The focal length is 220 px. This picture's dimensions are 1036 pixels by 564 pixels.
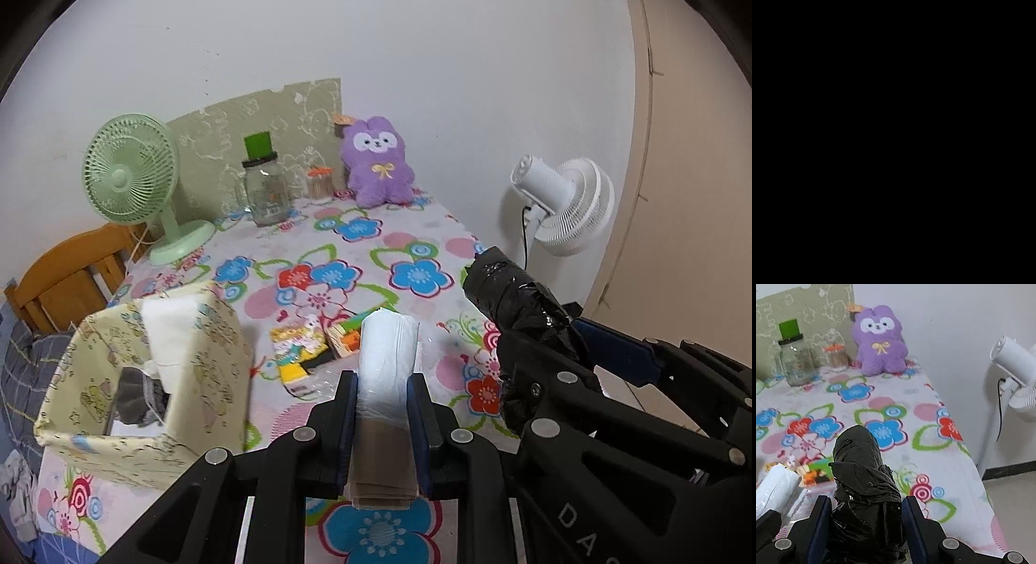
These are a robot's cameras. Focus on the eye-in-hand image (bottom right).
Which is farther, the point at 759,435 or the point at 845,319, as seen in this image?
the point at 845,319

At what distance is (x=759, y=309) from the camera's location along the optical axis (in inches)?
21.35

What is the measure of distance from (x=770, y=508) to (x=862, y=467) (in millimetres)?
75

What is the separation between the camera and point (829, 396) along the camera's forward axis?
0.501 m

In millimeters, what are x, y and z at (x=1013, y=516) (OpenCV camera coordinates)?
(642, 463, 971)

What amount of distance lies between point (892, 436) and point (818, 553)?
28.7 centimetres

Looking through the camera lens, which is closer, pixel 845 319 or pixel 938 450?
pixel 938 450

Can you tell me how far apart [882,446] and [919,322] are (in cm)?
49.0

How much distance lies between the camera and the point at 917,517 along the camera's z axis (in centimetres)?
9.5

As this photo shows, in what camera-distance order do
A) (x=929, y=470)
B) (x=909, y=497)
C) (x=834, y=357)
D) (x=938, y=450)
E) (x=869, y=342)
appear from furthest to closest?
1. (x=834, y=357)
2. (x=869, y=342)
3. (x=938, y=450)
4. (x=929, y=470)
5. (x=909, y=497)

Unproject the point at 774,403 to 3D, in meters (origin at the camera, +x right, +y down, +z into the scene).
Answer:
(-0.309, -0.060, 0.503)

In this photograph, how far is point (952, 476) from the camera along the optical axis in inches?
11.20

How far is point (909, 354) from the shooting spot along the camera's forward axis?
71.1 cm

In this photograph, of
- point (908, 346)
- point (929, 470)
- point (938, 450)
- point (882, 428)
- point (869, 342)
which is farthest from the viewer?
point (908, 346)

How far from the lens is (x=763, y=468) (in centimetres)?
30.9

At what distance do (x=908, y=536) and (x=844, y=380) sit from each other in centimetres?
52.2

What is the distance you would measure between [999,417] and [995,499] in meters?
0.584

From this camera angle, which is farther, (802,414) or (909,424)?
(802,414)

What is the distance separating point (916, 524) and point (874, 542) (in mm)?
24

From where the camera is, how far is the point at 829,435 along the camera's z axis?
37.4 cm

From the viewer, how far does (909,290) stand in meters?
0.592

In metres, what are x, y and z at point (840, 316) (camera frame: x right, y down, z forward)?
(-0.160, -0.339, 0.614)

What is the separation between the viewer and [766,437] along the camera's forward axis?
1.242 ft
